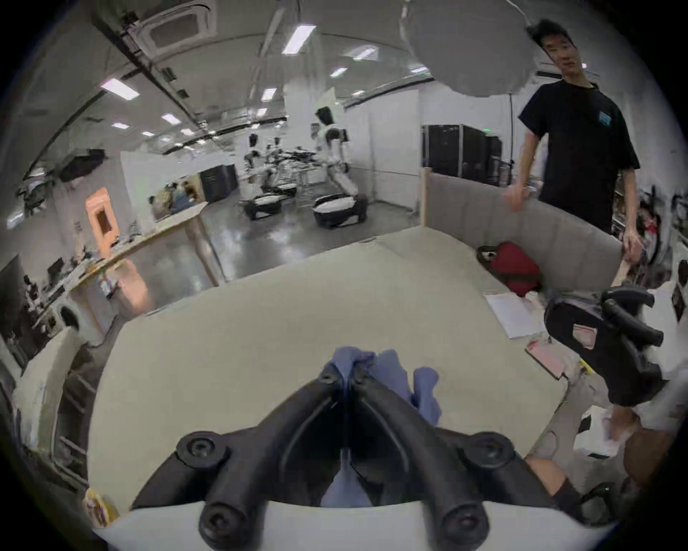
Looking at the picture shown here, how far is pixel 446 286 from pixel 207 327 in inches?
37.59

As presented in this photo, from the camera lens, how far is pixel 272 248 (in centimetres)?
240.4

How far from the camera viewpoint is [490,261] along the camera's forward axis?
0.78 meters

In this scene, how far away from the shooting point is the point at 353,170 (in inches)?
144.58

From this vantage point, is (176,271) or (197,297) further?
(176,271)

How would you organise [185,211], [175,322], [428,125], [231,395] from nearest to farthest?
[231,395] < [175,322] < [185,211] < [428,125]

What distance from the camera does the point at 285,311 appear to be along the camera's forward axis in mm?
719

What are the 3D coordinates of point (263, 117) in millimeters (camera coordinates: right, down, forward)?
(-2812, -5534, 5353)

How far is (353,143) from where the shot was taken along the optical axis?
3.30 metres

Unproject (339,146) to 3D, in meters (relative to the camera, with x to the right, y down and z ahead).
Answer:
(-0.060, -1.491, 2.051)

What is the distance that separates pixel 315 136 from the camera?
4.62 metres

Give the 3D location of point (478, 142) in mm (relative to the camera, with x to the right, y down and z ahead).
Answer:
(2749, -2735, 2981)

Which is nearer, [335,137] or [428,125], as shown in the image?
[335,137]

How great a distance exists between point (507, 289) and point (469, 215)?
0.44 meters

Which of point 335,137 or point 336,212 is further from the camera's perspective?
point 336,212

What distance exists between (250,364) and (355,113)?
12.907 ft

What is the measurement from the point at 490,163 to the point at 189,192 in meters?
8.47

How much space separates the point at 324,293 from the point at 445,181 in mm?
895

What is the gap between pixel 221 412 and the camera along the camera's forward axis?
1.286 feet

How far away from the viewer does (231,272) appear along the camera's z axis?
6.805 feet

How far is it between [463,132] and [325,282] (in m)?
4.07

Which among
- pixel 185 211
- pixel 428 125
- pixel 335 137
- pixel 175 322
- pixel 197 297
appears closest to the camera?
pixel 175 322

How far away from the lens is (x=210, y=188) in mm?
5498
